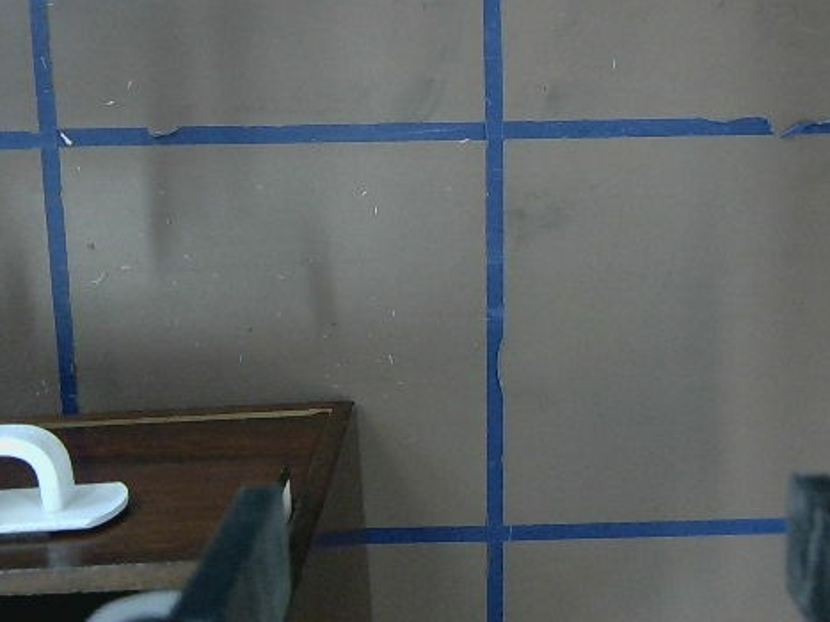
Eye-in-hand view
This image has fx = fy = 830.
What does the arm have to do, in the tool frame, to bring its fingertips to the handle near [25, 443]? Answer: 19.7 centimeters left, 6.2 centimeters down and 17.3 centimeters forward
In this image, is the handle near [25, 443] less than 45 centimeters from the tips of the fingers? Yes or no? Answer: yes
